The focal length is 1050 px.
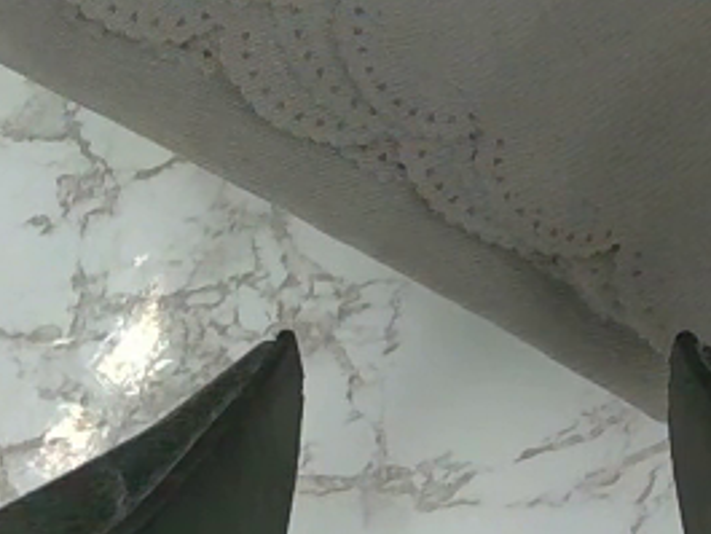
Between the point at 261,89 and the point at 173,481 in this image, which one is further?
the point at 261,89

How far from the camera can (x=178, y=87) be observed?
175mm

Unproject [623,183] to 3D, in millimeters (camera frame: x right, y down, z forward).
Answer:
(46, -14, 177)

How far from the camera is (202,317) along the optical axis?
7.91 inches

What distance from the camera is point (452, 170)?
18.0 cm

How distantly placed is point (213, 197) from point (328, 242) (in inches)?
0.88

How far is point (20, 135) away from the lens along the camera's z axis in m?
0.187

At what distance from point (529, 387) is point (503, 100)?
0.210 feet

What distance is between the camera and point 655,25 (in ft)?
0.570

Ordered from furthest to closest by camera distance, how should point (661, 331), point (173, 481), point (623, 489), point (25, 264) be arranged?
point (623, 489) > point (25, 264) > point (661, 331) > point (173, 481)

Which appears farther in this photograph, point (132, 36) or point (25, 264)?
point (25, 264)

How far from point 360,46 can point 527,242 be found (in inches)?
1.75

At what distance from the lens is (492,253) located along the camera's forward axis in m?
0.185

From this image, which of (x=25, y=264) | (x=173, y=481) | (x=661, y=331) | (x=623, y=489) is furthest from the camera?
(x=623, y=489)

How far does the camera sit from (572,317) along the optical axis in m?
0.186

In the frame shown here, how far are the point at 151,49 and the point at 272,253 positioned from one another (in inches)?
1.75

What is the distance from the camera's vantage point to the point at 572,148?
0.584 feet

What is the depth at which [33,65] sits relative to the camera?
17.3cm

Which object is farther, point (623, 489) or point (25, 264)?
point (623, 489)

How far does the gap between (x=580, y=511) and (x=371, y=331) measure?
0.063 metres

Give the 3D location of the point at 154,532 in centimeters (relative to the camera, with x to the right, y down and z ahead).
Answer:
(-1.6, 2.2, 9.0)

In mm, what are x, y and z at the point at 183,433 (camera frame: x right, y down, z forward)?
(-17, 17, 112)
